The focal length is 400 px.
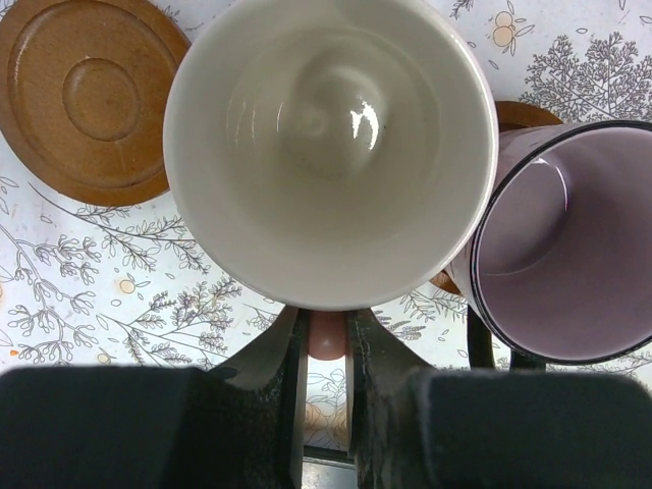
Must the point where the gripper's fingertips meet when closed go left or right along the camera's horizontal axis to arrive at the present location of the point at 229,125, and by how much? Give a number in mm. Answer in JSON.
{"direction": "left", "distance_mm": 29}

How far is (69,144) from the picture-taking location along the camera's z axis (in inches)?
8.23

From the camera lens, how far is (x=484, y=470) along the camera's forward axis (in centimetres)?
2.9

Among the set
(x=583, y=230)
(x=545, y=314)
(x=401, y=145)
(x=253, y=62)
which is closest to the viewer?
(x=253, y=62)

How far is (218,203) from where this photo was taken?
113 mm

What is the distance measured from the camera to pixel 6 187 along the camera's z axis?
0.732 ft

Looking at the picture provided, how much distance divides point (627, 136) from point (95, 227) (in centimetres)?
25.7

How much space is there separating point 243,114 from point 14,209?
0.616ft

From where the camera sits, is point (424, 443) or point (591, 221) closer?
point (424, 443)

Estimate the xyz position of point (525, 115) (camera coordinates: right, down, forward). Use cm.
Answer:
(10.1, -6.9, 20.5)

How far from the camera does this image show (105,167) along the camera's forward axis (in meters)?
0.212

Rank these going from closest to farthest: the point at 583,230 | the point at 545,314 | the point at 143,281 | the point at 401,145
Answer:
the point at 401,145, the point at 545,314, the point at 583,230, the point at 143,281

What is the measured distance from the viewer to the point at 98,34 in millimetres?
194

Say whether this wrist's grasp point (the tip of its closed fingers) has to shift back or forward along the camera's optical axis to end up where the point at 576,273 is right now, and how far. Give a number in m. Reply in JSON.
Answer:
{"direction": "forward", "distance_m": 0.043}

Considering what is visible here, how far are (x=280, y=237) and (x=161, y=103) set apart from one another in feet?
0.424

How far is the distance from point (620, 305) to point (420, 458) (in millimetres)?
167

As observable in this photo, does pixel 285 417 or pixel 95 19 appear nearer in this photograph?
pixel 285 417

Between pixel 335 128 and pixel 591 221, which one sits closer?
pixel 335 128

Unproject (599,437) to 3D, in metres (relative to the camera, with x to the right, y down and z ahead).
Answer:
(0.021, 0.014, 0.030)

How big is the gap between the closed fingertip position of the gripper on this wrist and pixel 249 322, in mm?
114

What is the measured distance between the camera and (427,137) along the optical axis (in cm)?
12.1

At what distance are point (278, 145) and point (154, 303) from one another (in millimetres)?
152

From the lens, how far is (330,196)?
0.469 feet

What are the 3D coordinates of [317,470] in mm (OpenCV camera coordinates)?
(-8, 143, 256)

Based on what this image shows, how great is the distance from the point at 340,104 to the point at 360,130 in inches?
0.47

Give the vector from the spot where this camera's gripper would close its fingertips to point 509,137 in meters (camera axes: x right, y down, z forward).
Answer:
(0.076, -0.065, 0.016)

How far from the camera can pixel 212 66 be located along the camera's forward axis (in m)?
0.099
